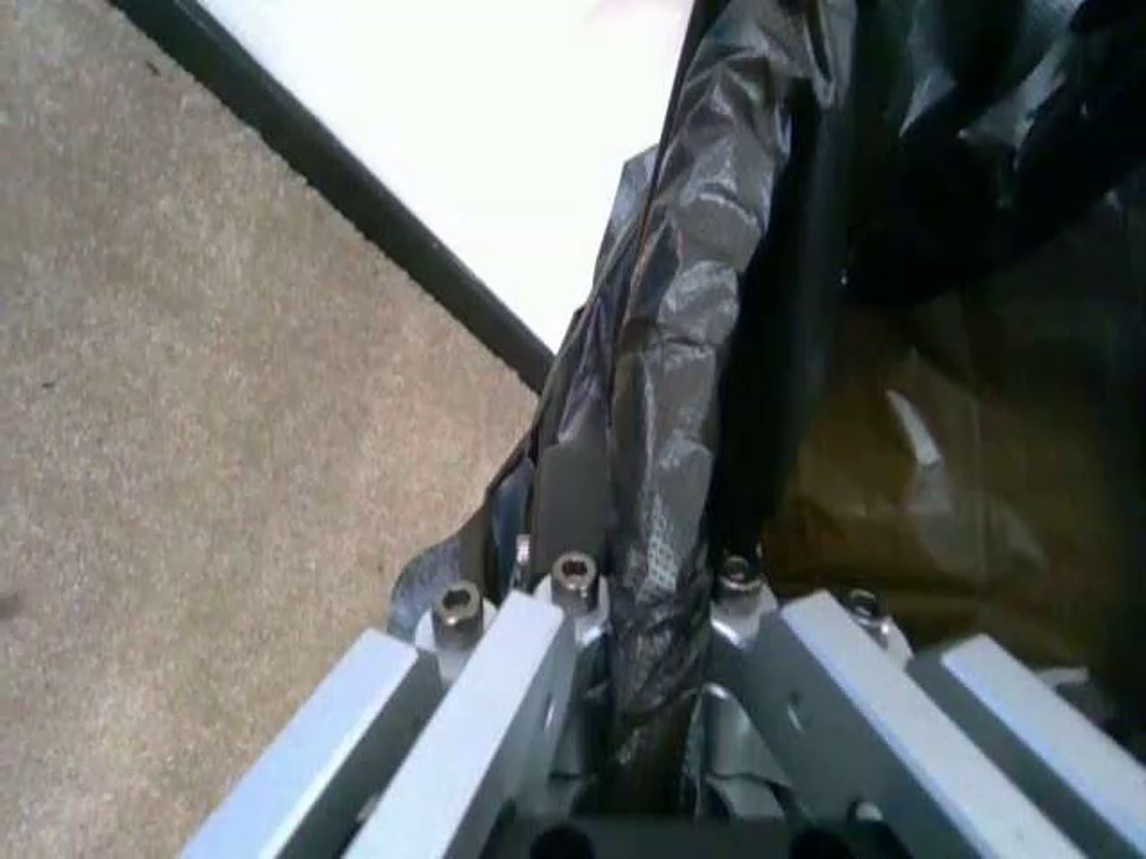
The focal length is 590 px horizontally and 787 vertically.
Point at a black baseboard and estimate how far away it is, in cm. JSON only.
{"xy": [427, 267], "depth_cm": 55.7}
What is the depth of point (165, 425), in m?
0.395
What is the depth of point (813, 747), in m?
0.077
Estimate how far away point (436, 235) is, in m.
0.540
